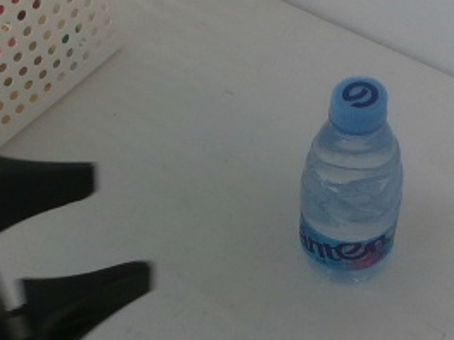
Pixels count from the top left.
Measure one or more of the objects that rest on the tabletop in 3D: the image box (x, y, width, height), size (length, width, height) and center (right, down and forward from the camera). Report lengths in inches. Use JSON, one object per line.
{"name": "clear plastic water bottle", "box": [299, 77, 103, 205], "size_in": [2.3, 1.3, 6.8], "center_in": [3.0, 0.8, 19.6]}

